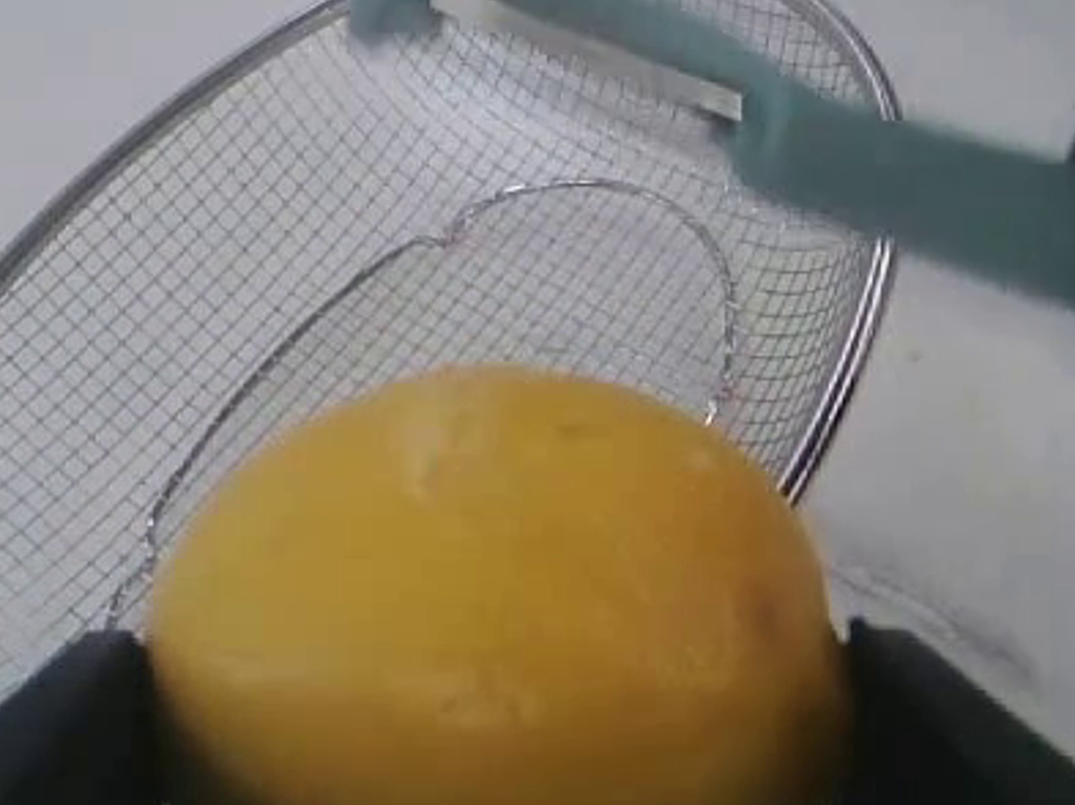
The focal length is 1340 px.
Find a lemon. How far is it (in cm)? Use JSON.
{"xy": [496, 688], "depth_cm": 9.4}
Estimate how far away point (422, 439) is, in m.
0.109
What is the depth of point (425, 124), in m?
0.429
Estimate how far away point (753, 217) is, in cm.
38.4
